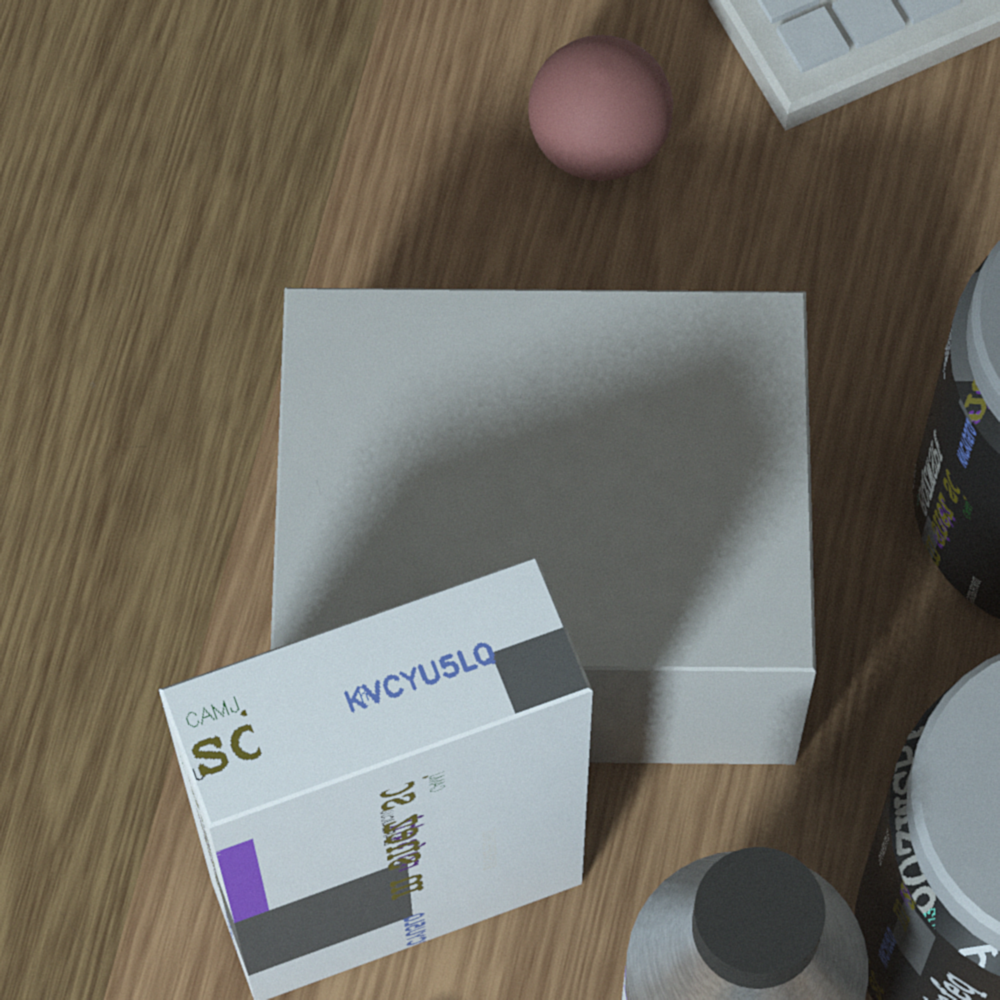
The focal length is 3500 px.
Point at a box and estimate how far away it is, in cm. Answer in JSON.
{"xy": [389, 776], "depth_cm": 82.0}
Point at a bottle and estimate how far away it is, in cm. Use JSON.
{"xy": [746, 934], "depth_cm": 79.6}
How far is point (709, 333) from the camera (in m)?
0.94
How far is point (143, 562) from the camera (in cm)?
166.1
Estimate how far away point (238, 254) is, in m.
1.73
